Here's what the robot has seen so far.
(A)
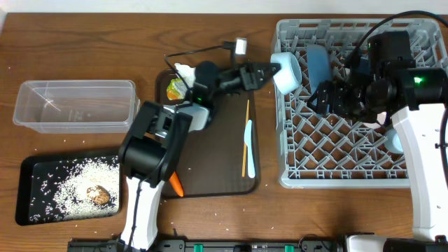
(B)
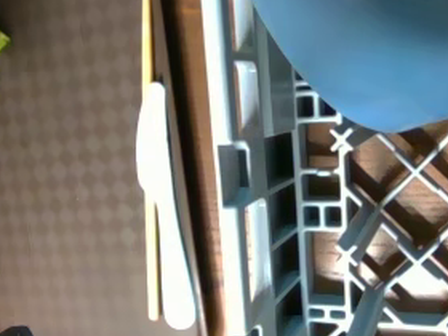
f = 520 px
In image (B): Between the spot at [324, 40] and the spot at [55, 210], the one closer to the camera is the spot at [324, 40].
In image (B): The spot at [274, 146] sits 294 mm from the camera.
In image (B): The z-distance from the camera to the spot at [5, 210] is 439 mm.
